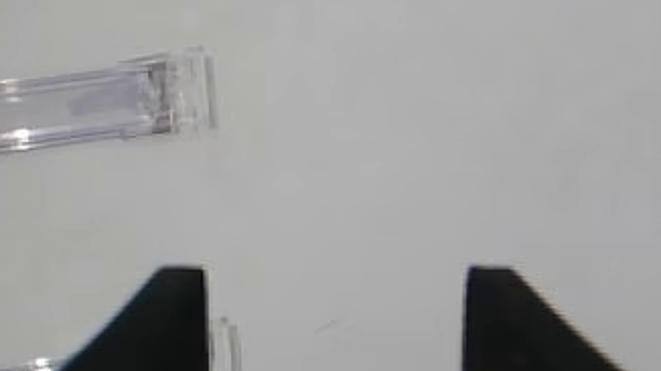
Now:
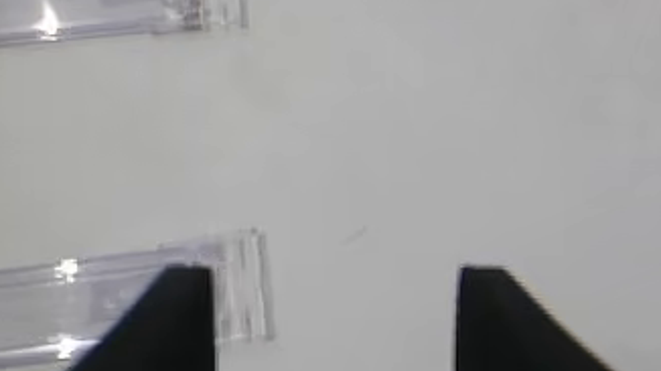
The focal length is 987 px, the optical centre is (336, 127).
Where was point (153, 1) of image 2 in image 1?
[124, 107]
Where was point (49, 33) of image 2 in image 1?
[20, 142]
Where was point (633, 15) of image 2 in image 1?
[596, 100]
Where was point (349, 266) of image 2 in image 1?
[325, 354]
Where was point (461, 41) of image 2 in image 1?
[429, 132]
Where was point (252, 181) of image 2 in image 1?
[223, 274]
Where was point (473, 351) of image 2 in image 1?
on the gripper
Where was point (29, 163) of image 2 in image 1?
out of view
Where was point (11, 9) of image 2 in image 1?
out of view
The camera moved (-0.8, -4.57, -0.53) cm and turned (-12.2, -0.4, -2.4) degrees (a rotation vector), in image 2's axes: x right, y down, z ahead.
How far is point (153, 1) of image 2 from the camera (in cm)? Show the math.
In image 1: (124, 107)
Lens distortion: small
Without the rotation = (124, 107) rotated by (12.2, 0.4, 2.4) degrees = (131, -116)
Disparity in y = -116 - 1 = -117 px
Pixels from centre = -116 - 127 = -243 px
Depth = (focal length × move down - pixels from centre × move ahead) / disparity = (987 × (-4.57) - (-243) × (-0.53)) / (-117) = (-4510.59 - 128.79) / (-117) = -4639.38 / (-117) = 39.7 cm
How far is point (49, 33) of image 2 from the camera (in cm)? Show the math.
In image 1: (20, 142)
Lens distortion: small
Without the rotation = (20, 142) rotated by (12.2, 0.4, 2.4) degrees = (25, -84)
Disparity in y = -84 - 33 = -117 px
Pixels from centre = -84 - 127 = -211 px
Depth = (focal length × move down - pixels from centre × move ahead) / disparity = (987 × (-4.57) - (-211) × (-0.53)) / (-117) = (-4510.59 - 111.83) / (-117) = -4622.42 / (-117) = 39.5 cm
